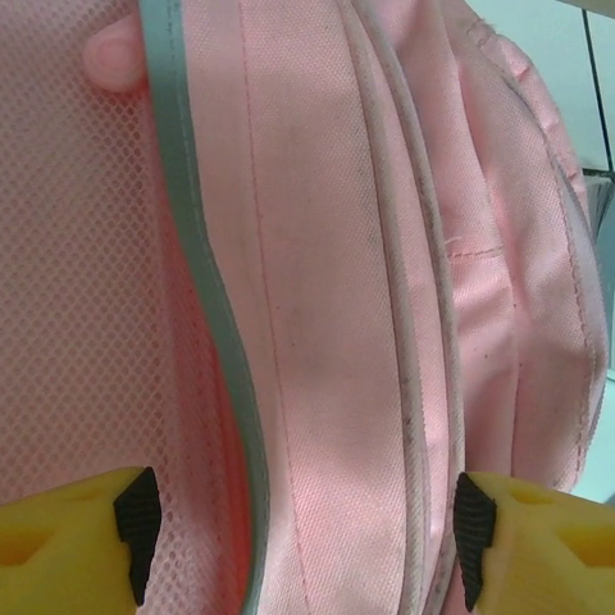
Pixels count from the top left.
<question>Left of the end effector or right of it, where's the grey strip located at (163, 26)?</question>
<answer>left</answer>
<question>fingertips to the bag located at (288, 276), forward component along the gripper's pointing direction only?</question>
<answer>39 mm</answer>
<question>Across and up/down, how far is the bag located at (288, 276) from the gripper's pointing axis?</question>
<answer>4 mm left / 28 mm up</answer>
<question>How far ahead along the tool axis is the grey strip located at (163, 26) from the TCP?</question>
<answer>55 mm</answer>
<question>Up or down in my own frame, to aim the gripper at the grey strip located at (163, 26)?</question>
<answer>up</answer>
